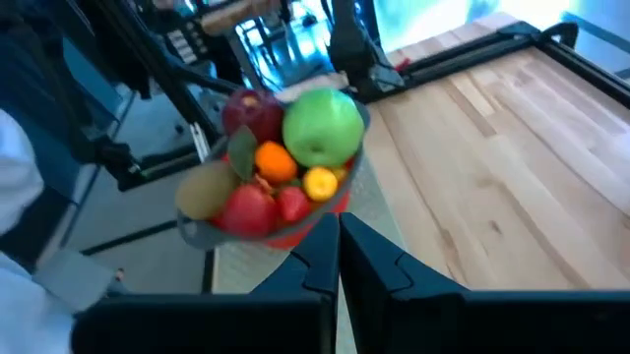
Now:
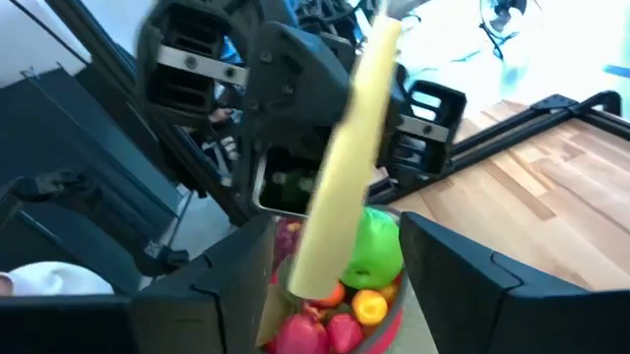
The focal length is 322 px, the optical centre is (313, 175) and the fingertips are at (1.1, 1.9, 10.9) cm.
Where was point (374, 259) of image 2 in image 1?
[331, 134]
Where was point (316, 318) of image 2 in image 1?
[266, 188]
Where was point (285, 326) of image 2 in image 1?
[234, 195]
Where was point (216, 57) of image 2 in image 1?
out of view
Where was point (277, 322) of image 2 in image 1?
[225, 195]
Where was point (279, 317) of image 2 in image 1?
[228, 191]
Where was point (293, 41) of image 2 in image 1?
out of view
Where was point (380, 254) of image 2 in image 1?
[337, 129]
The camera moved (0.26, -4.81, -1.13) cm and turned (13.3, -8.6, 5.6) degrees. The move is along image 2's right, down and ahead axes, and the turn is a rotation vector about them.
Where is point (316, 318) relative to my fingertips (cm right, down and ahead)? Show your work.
Match in image 1: (266, 188)
Lens distortion: small
With the camera's turn undone = (266, 188) rotated by (-13.3, 8.6, -5.6) degrees = (319, 267)
Parallax in y = 267 - 318 = -51 px
Pixels from centre = 267 - 175 = 92 px
Depth = (focal length * move down - pixels from centre * move ahead) / parallax = (322 * (-4.81) - 92 * (-1.13)) / (-51) = (-1548.82 - (-103.96)) / (-51) = -1444.86 / (-51) = 28.3 cm
Right of the camera = (x - centre x) * depth / focal length = (316 - 313) * 28.3 / 322 = 0.3 cm
Down from the camera = (y - centre y) * depth / focal length = (318 - 175) * 28.3 / 322 = 12.6 cm
Offset = (right, down, depth) - fingertips = (0.3, 12.6, 28.3) - (1.1, 1.9, 10.9) = (-0.8, 10.7, 17.4) cm
Between the fingers? no
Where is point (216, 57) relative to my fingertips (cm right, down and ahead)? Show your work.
Match in image 1: out of view, so can't triangulate
Depth ~ 17.4 cm
Right of the camera = (x - centre x) * depth / focal length = (216 - 313) * 17.4 / 322 = -5.2 cm
Down from the camera = (y - centre y) * depth / focal length = (57 - 175) * 17.4 / 322 = -6.4 cm
Offset = (right, down, depth) - fingertips = (-5.2, -6.4, 17.4) - (1.1, 1.9, 10.9) = (-6.3, -8.3, 6.5) cm
Between the fingers? no
